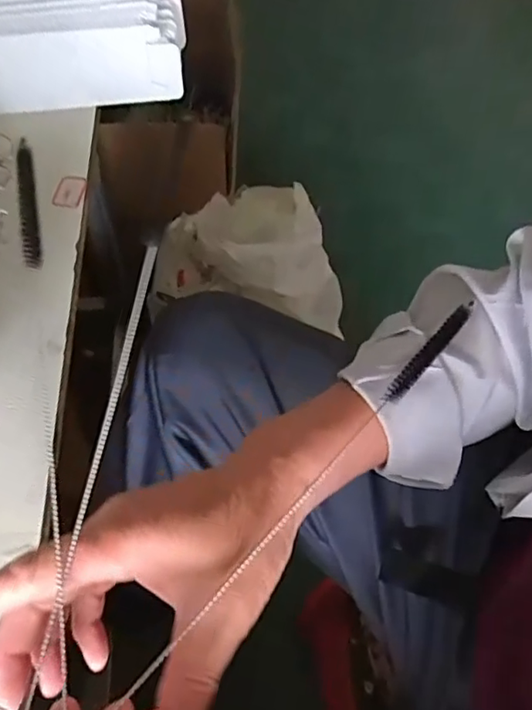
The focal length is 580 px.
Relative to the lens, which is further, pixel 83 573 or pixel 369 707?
pixel 369 707

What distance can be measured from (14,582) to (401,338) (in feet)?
0.767

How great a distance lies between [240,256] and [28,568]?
51.8 centimetres

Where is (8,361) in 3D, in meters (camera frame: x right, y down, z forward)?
(-0.182, 0.004, 0.410)

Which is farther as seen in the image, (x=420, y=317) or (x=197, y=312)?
(x=197, y=312)

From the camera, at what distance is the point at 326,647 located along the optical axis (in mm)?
816

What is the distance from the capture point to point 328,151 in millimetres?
1746

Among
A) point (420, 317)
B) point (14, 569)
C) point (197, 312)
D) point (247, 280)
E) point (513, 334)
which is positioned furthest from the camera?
point (247, 280)

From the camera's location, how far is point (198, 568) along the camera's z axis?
0.252 m

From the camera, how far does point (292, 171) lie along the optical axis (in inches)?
69.99

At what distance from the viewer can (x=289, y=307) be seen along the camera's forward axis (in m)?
0.747

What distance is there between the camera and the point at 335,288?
74.9 centimetres

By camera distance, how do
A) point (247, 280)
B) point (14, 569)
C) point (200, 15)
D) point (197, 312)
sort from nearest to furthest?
1. point (14, 569)
2. point (197, 312)
3. point (247, 280)
4. point (200, 15)

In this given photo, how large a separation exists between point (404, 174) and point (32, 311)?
156.2 centimetres

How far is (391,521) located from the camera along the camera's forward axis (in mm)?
430

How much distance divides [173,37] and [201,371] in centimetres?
34.0

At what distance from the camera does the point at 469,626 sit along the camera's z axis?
13.83 inches

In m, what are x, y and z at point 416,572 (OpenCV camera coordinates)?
(0.105, 0.152, 0.407)

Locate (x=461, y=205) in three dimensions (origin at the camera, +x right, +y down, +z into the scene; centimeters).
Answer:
(63.5, -48.5, 189.2)

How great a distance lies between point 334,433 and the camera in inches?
11.79

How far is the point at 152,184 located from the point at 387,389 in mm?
901

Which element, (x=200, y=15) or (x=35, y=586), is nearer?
(x=35, y=586)

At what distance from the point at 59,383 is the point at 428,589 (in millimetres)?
291
